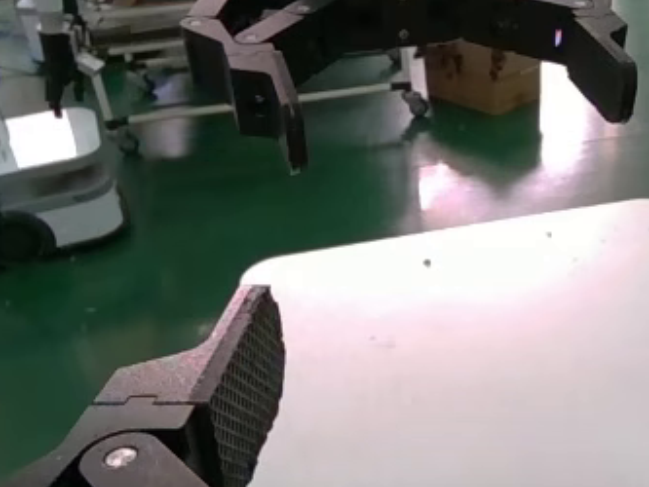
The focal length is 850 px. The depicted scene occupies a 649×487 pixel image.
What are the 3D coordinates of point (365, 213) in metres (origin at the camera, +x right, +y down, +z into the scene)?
(0.121, -0.084, 2.403)

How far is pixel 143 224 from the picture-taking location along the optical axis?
2.522m

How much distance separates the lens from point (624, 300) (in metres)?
0.862

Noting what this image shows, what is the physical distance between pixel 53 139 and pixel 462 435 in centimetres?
184.2

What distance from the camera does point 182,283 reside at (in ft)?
7.356

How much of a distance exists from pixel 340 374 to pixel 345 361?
2.2cm

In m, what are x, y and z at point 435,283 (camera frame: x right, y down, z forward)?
(0.124, 0.044, 0.938)

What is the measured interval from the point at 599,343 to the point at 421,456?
0.738 feet

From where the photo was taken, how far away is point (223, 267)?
7.467 ft

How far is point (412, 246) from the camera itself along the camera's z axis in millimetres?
1007

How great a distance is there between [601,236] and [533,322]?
18.7 cm

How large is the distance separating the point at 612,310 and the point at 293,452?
1.179ft

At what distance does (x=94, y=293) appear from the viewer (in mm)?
2260

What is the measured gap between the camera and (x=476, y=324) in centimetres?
86.5

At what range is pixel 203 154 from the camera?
9.349ft

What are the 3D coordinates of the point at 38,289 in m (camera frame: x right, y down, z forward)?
(-0.699, 0.117, 2.304)

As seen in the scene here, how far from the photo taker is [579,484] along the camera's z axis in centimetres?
66.4
